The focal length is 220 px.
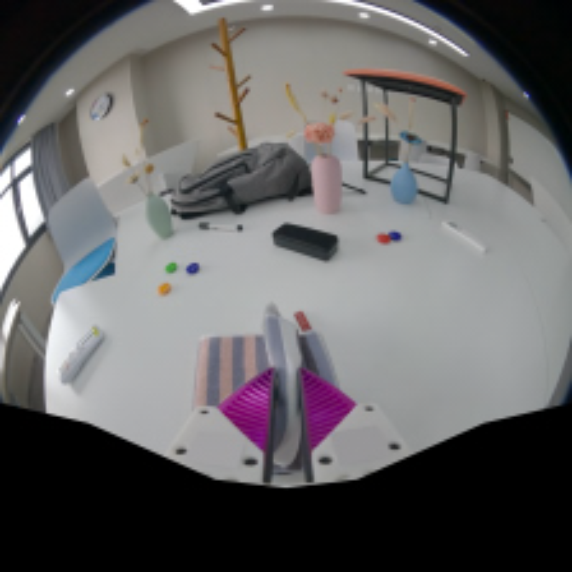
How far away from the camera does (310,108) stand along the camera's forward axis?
1.918 meters

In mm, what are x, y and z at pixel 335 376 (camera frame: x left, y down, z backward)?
(-59, 110, -249)

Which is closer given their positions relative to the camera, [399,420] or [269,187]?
[399,420]

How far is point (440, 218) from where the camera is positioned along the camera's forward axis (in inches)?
20.09

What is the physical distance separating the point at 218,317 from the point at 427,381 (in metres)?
0.320

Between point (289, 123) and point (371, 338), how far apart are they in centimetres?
260.7

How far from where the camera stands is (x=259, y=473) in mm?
56

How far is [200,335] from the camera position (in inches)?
12.64

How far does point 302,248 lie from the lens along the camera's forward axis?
42.5 centimetres

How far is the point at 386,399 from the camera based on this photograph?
21.8 cm

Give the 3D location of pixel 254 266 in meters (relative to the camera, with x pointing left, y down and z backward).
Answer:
(0.062, -0.036, -0.429)

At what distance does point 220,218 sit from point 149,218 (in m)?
0.216

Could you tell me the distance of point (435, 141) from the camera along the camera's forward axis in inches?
77.88

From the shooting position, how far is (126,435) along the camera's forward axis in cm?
19.2

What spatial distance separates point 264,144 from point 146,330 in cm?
64.3

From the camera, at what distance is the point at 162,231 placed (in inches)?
22.14

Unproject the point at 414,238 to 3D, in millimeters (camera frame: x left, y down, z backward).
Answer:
(-295, -107, -445)

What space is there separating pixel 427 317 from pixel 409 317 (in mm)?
32

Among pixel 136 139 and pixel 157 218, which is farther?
pixel 136 139

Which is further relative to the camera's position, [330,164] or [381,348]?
[330,164]

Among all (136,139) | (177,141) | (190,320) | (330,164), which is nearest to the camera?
(190,320)

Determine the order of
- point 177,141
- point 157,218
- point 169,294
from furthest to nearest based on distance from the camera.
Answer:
1. point 177,141
2. point 157,218
3. point 169,294

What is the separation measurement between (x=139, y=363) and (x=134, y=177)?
1.630 ft
